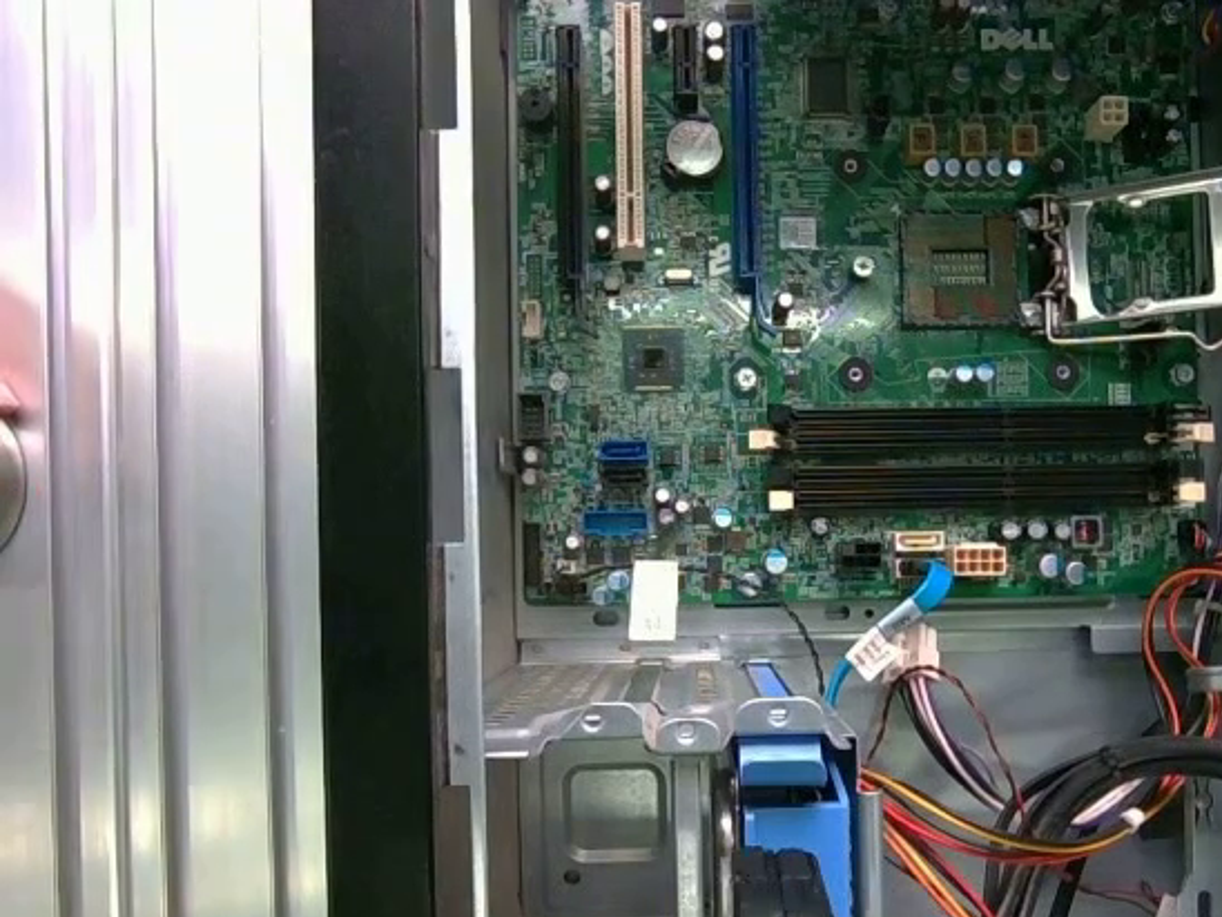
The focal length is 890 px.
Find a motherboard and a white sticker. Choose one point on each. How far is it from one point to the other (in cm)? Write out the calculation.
Motherboard: pixel (794, 380), depth ≈ 31.5 cm
White sticker: pixel (656, 578), depth ≈ 25.9 cm
Offset in the image plane ≈ 8.3 cm
Depth offset = 31.5 - 25.9 = 5.6 cm
Total distance = √(offset in the image plane² + depth offset²) = √(8.3² + 5.6²) = 10.0 cm
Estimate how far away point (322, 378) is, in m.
0.156
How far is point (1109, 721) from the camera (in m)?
0.330
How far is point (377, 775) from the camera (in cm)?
15.6
